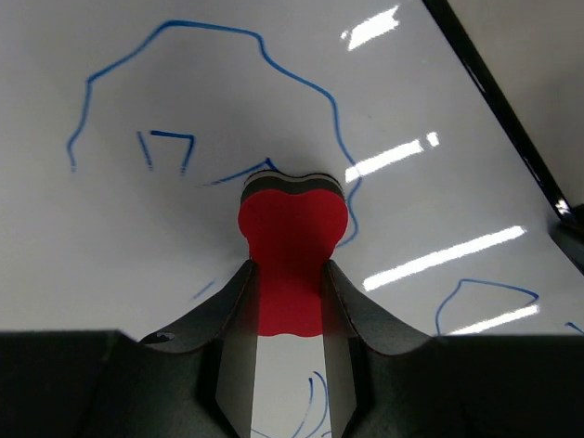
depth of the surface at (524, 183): 14.2cm
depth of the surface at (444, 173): 14.0cm
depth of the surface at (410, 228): 15.3cm
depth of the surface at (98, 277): 16.4cm
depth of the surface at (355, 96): 12.4cm
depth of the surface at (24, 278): 16.4cm
